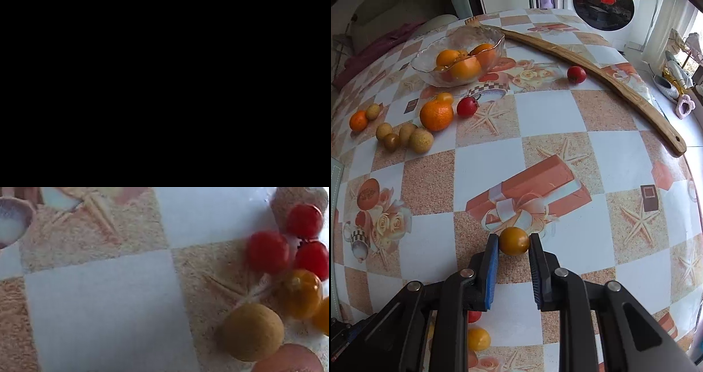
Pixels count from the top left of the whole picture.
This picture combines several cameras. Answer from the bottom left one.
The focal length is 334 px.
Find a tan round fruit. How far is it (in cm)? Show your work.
Pixel: (250, 332)
Endpoints: (233, 357), (269, 308)
Size in pixels = sqrt((269 - 233)**2 + (357 - 308)**2) = 61 px
Real size ~ 2.5 cm
Distance from the camera = focal length * real size / size in pixels = 334 * 2.5 / 61 = 13.7 cm
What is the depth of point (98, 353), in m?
0.133
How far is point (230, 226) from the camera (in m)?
0.157
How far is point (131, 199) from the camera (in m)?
0.149
